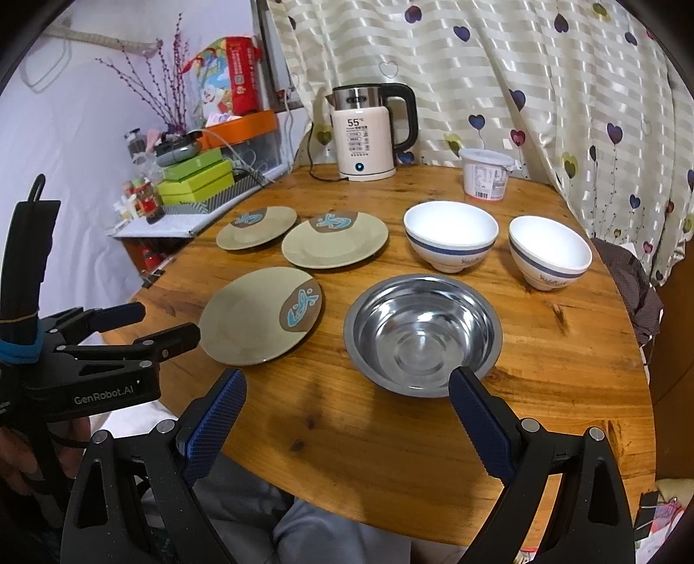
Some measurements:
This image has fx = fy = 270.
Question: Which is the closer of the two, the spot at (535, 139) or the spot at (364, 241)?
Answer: spot at (364, 241)

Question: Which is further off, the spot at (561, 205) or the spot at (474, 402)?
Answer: spot at (561, 205)

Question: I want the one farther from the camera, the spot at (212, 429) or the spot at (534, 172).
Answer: spot at (534, 172)

